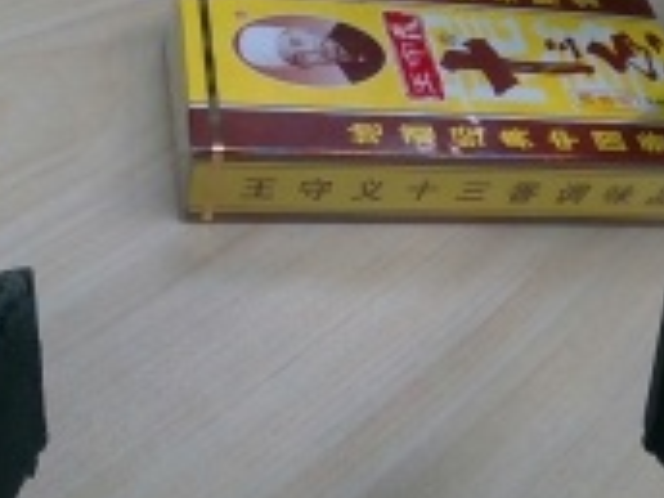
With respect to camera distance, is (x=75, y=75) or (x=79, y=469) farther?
(x=75, y=75)

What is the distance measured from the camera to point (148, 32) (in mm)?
212

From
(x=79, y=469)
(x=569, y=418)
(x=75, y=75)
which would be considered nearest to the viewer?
(x=79, y=469)

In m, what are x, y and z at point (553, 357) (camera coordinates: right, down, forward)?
(0.047, 0.023, 0.181)

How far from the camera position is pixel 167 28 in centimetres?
21.4

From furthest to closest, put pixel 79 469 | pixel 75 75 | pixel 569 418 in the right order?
1. pixel 75 75
2. pixel 569 418
3. pixel 79 469

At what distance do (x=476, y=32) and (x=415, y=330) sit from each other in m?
0.071

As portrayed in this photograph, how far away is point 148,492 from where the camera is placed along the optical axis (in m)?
0.145

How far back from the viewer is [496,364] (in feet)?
0.579

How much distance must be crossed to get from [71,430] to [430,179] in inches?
3.46

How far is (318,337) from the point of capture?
0.171 m

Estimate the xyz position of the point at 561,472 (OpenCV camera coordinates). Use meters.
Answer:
(0.044, 0.044, 0.165)

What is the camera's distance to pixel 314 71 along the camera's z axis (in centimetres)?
17.8

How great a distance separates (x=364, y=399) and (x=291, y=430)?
17mm

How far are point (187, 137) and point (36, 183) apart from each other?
0.129ft

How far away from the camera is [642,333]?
190mm

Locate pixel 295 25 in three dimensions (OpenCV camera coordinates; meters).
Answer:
(-0.008, -0.049, 0.186)

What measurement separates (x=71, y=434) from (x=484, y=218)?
10.5 centimetres

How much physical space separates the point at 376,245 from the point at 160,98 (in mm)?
63

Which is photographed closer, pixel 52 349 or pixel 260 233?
pixel 52 349

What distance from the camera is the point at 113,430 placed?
15.1cm

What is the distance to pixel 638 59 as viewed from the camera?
203 mm
